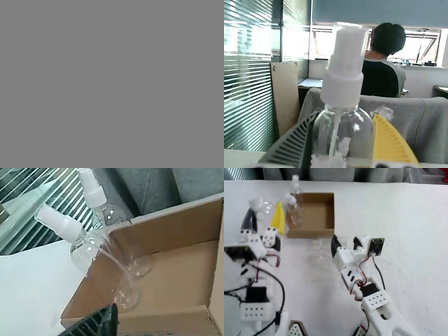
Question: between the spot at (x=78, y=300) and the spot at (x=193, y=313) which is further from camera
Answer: the spot at (x=78, y=300)

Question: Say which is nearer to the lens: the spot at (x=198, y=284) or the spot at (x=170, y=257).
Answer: Closer: the spot at (x=198, y=284)

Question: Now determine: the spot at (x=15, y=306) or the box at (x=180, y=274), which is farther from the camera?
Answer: The spot at (x=15, y=306) is the more distant one.

